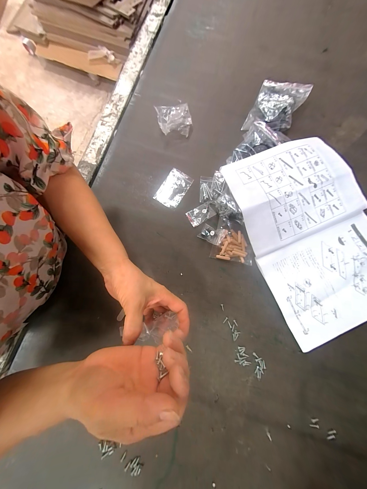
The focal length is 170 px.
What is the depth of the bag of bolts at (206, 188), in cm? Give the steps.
Edges: (206, 177), (206, 202)
Actual size ~ 6.0 cm
Size in pixels = 202 - 177 = 25 px
Depth = focal length * actual size / size in pixels = 170 * 6.0 / 25 = 40.8 cm
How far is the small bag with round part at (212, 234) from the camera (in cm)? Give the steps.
Edges: (202, 227), (224, 238)
Actual size ~ 5.4 cm
Size in pixels = sqrt((224 - 202)**2 + (238 - 227)**2) = 25 px
Depth = focal length * actual size / size in pixels = 170 * 5.4 / 25 = 36.7 cm
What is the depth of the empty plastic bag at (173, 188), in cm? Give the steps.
Edges: (183, 173), (163, 205)
Actual size ~ 8.9 cm
Size in pixels = sqrt((183 - 163)**2 + (205 - 173)**2) = 38 px
Depth = focal length * actual size / size in pixels = 170 * 8.9 / 38 = 39.8 cm
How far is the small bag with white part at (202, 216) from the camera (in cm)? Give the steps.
Edges: (189, 222), (213, 208)
Actual size ~ 6.3 cm
Size in pixels = sqrt((213 - 189)**2 + (222 - 208)**2) = 28 px
Depth = focal length * actual size / size in pixels = 170 * 6.3 / 28 = 38.2 cm
